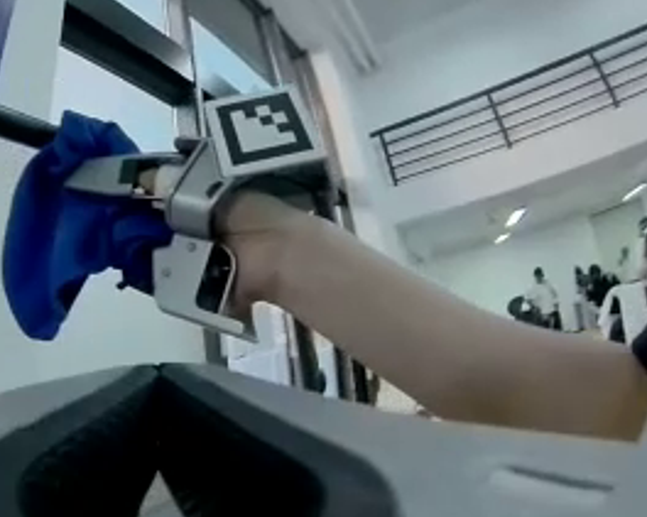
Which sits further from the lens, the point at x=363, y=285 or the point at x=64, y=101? It's the point at x=64, y=101.
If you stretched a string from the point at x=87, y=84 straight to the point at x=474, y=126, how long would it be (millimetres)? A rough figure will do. Somewhere around 4769 mm.
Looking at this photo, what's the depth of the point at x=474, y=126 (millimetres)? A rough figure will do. Looks like 4817 mm.
